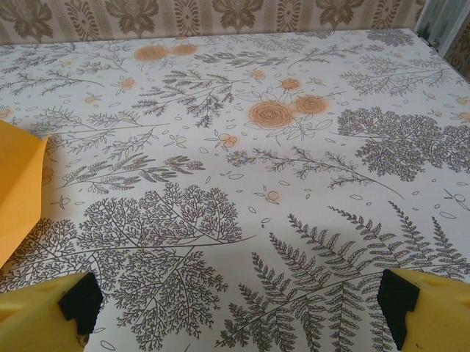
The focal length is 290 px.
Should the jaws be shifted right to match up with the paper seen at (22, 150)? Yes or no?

No.

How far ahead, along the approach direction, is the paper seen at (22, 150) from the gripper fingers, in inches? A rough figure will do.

6 in.

